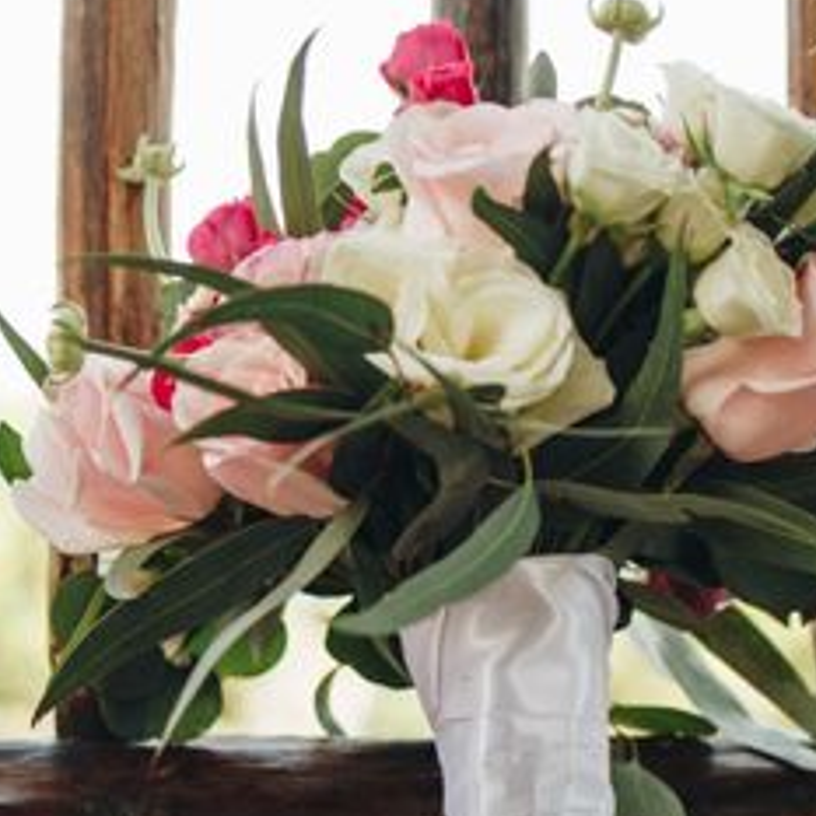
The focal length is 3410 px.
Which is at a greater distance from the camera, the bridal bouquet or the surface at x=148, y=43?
The surface at x=148, y=43

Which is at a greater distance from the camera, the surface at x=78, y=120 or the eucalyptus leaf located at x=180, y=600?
The surface at x=78, y=120

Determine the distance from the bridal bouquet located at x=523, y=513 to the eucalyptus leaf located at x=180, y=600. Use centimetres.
11.8 cm

